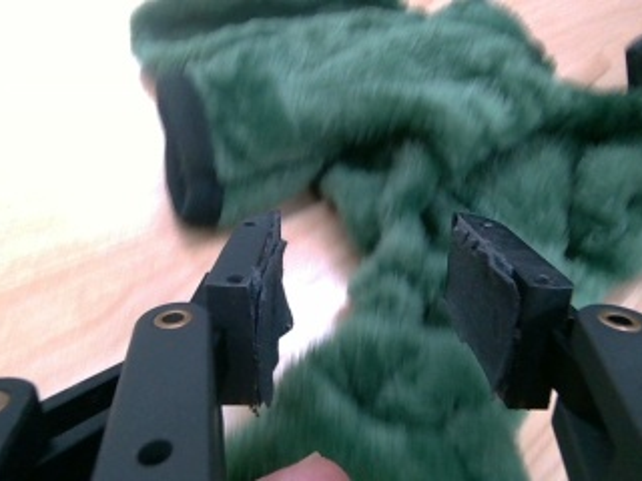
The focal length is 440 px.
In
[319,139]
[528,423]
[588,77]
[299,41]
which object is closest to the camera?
[528,423]

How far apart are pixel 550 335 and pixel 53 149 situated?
6.82 inches

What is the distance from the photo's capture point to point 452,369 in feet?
0.317

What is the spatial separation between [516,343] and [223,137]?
4.15 inches

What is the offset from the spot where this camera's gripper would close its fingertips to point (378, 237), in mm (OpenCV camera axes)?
(8, -3, 29)

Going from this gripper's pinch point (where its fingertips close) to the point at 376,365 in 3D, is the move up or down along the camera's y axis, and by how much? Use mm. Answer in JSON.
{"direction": "down", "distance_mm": 26}

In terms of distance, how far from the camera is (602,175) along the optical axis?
14.9 centimetres

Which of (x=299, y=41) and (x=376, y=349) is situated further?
(x=299, y=41)

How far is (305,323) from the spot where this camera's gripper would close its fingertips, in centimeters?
3.5

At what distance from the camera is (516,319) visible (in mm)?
72

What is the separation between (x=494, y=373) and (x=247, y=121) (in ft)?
0.340

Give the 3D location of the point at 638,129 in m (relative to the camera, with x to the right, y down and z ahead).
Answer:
(0.116, -0.041, 0.157)

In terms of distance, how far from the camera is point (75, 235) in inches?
5.59

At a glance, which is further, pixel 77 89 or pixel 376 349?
pixel 77 89

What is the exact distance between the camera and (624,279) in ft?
0.478

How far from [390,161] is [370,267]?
4.9 cm

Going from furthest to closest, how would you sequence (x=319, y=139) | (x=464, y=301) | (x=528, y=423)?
(x=319, y=139) > (x=528, y=423) > (x=464, y=301)

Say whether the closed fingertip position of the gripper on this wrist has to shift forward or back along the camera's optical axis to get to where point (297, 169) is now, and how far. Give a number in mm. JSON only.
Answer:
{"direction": "forward", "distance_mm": 39}

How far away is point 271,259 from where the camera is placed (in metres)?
0.088

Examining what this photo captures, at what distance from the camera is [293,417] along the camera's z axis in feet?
0.309

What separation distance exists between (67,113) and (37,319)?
93 mm

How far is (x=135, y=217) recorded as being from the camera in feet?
0.489

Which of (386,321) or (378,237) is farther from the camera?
(378,237)

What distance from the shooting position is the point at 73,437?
0.199 feet

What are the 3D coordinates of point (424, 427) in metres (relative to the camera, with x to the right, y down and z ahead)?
(0.022, 0.040, 0.093)

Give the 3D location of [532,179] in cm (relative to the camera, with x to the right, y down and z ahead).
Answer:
(7.4, -2.1, 15.1)

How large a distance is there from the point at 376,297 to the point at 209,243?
66mm
